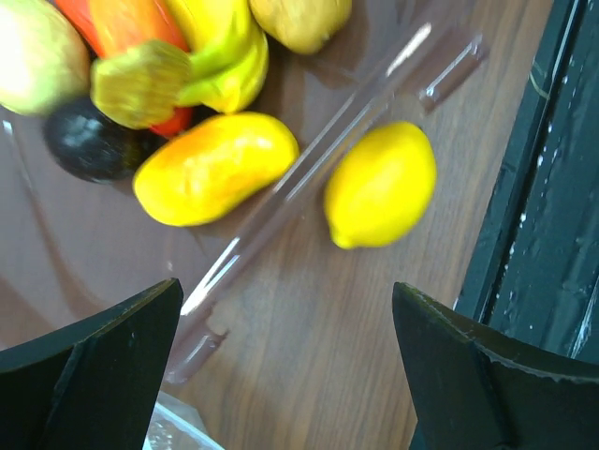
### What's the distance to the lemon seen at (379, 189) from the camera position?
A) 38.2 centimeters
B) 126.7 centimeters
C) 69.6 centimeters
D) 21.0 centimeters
D

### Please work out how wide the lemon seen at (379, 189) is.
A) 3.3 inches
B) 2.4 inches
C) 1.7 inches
A

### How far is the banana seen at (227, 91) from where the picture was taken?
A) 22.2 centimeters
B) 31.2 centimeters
A

